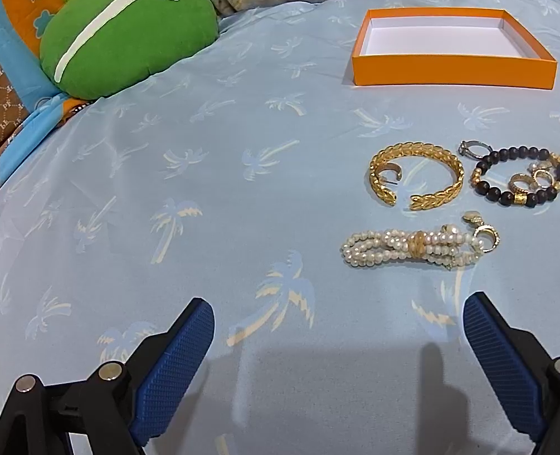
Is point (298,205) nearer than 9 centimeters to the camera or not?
no
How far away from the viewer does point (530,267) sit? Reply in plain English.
It's 13.4 centimeters away.
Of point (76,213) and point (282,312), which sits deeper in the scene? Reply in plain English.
My answer is point (76,213).
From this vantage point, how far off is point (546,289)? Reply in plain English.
Somewhere near 12.3 centimeters.
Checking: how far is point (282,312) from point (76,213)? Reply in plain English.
Best guess: 22.5 centimeters.
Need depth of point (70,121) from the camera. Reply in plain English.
Somewhere near 47.7 centimeters.
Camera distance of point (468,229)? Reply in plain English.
16.2 centimeters, roughly.
